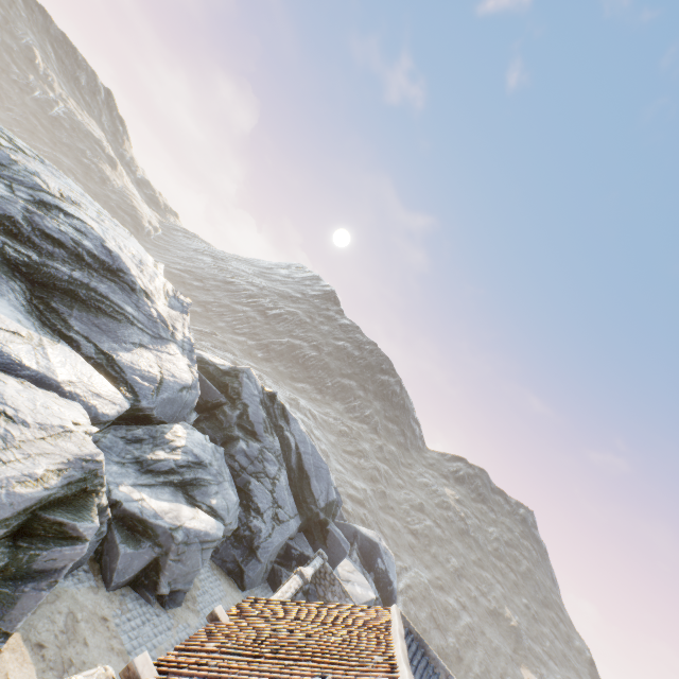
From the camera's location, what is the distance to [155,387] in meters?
14.3

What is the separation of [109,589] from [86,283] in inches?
430

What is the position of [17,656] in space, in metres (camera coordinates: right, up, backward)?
(-6.75, -6.64, -7.12)

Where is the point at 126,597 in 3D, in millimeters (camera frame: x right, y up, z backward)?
(-6608, -8026, -10547)

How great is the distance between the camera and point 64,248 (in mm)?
13578

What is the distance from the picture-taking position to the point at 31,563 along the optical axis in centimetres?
678

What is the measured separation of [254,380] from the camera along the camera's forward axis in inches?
950

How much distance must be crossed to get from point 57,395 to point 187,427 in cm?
768

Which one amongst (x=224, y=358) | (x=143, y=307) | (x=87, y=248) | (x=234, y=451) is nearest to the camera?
(x=87, y=248)

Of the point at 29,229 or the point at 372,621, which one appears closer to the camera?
the point at 372,621

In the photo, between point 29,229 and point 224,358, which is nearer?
point 29,229

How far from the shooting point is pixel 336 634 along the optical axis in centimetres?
738

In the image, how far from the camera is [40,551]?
684 cm

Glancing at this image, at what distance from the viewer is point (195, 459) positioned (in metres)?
15.1

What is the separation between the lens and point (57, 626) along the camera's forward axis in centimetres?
823

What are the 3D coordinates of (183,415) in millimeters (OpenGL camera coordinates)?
(-7786, -3774, -16891)

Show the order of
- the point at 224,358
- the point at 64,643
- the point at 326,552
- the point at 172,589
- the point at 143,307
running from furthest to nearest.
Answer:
the point at 224,358
the point at 326,552
the point at 143,307
the point at 172,589
the point at 64,643

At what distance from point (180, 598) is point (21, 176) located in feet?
58.5

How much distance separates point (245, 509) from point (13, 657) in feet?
37.4

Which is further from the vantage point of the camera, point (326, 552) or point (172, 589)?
point (326, 552)

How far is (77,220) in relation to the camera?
49.2ft

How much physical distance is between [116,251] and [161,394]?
23.5ft

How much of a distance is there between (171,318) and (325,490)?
15.8 metres
